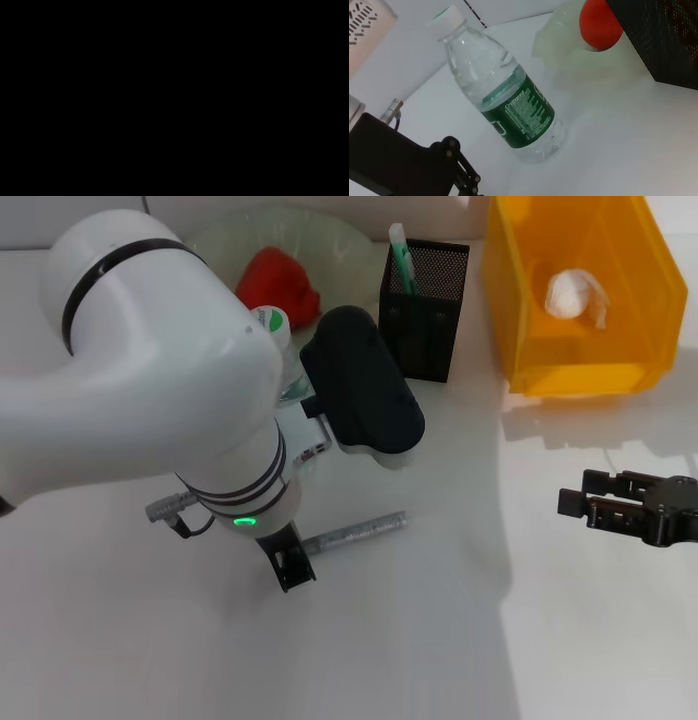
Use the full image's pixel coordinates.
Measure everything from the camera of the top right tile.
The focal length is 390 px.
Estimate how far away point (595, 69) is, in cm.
45.2
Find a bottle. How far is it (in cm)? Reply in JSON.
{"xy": [507, 97], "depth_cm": 36.7}
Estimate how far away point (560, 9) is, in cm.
58.3
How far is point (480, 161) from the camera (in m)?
0.473
